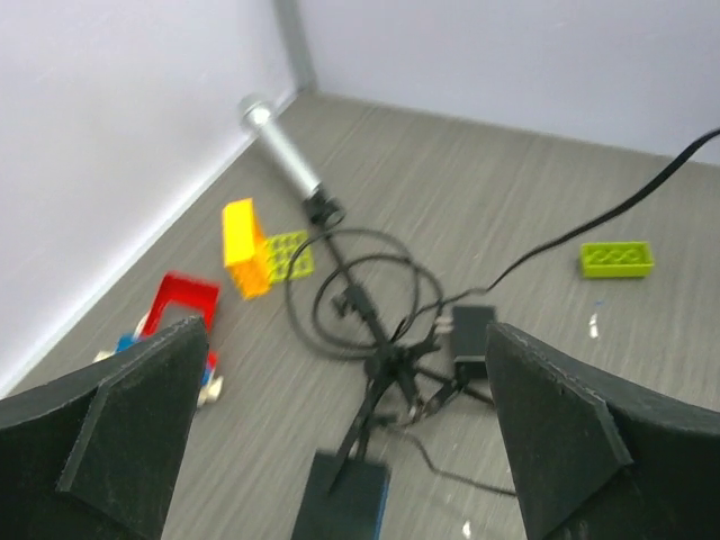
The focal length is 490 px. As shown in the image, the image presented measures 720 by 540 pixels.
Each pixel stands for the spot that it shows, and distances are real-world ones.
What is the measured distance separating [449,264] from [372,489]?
265mm

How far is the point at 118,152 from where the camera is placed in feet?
2.022

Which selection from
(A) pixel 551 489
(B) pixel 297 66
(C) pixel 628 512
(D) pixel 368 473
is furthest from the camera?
(B) pixel 297 66

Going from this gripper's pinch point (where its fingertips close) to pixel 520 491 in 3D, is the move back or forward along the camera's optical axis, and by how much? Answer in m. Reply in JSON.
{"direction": "back", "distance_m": 0.031}

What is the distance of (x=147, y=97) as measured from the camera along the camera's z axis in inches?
24.75

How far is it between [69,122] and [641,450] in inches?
25.28

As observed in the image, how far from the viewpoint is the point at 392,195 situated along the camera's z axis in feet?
2.135

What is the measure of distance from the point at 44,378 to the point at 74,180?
23.9 centimetres

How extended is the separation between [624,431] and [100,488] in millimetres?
88

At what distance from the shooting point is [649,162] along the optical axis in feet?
2.019

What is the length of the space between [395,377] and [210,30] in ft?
1.848

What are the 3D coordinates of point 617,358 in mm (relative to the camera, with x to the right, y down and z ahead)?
(244, 84, 461)

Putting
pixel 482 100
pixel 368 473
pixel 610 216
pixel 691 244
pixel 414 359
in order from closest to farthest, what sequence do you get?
pixel 368 473 → pixel 414 359 → pixel 691 244 → pixel 610 216 → pixel 482 100

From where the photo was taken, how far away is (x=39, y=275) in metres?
0.572

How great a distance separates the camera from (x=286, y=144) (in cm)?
66.3

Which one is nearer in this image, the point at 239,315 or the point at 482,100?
the point at 239,315

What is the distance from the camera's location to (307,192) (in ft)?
2.084

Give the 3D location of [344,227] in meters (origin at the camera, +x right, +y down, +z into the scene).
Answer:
(-0.020, -0.054, 0.627)

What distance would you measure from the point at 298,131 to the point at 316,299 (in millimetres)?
342

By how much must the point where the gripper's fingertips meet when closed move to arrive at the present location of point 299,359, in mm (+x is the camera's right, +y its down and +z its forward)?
(-59, 76, 366)

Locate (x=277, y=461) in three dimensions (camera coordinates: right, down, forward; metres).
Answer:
(-0.077, 0.179, 0.450)

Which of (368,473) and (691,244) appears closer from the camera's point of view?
(368,473)

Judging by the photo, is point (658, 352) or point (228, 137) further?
point (228, 137)

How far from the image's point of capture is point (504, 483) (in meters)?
0.408

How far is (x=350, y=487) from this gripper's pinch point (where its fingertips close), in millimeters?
300

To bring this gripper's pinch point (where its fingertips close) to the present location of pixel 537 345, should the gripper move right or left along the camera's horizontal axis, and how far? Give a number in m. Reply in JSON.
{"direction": "right", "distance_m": 0.046}

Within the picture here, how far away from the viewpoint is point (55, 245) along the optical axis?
1.896 feet
